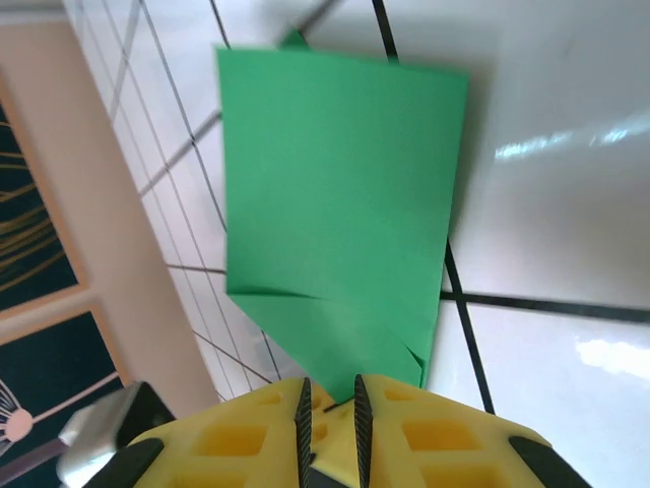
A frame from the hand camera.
Tool tip moves 1in along its heading. Still short of the green paper near column 341, row 144 afterwards? -> Yes
